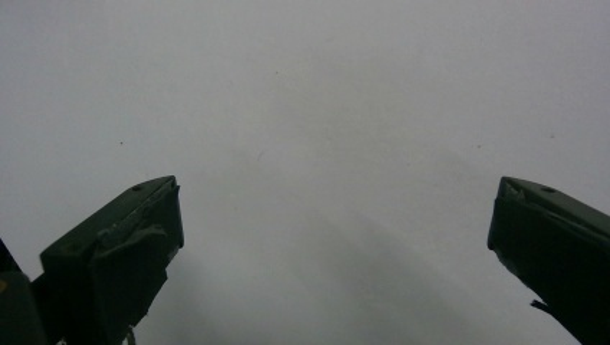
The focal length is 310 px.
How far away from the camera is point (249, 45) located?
7.32 inches

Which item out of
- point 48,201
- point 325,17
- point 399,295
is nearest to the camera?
point 399,295

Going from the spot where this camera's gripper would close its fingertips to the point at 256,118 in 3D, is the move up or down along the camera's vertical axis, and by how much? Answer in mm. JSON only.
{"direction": "up", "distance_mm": 35}

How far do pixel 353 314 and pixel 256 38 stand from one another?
15.9cm

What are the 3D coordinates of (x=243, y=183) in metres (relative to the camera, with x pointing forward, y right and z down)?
(0.152, -0.029, 0.005)

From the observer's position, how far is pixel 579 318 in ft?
0.210

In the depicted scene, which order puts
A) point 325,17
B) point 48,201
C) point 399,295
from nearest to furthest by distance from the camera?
point 399,295 < point 48,201 < point 325,17

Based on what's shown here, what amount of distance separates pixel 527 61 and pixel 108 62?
0.794 ft

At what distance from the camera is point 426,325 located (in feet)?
0.411

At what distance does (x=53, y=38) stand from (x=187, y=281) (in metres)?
0.178

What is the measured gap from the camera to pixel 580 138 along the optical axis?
0.154 metres

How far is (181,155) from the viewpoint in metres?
0.159

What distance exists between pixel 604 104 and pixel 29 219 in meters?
0.294

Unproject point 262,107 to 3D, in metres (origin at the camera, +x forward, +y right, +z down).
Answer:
(0.168, -0.023, -0.035)

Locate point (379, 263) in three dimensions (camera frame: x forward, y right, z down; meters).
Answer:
(0.135, 0.032, 0.040)

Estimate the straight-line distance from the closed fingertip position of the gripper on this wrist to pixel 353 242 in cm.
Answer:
3.9

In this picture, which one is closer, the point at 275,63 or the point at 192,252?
the point at 192,252

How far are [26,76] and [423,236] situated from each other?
0.236 m

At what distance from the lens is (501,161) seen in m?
0.151

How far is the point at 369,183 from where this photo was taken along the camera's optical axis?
14.9 centimetres

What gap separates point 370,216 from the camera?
0.470 ft

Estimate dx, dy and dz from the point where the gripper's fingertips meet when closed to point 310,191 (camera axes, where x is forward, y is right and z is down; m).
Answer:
(0.037, -0.006, 0.003)

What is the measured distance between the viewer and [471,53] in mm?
178

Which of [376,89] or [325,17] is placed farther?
[325,17]

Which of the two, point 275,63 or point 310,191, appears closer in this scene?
point 310,191

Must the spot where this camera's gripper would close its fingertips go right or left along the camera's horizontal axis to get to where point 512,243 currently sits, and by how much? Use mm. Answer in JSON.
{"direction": "right", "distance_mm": 44}
